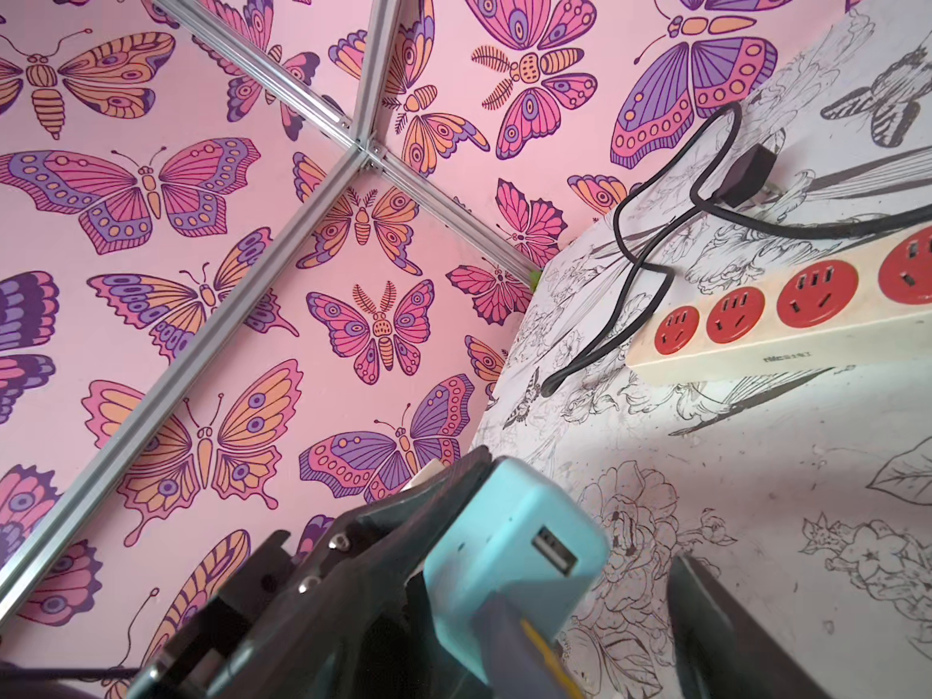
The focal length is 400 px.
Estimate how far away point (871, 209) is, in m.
0.236
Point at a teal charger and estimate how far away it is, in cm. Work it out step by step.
Location: (522, 545)
Opposite edges: (448, 529), (567, 618)
Size in pixels = sqrt((567 - 448)**2 + (618 - 529)**2) = 149 px
True size ~ 3.7 cm
Depth = focal length * true size / size in pixels = 400 * 3.7 / 149 = 9.9 cm
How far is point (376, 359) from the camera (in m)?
0.675
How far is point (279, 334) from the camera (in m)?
0.615
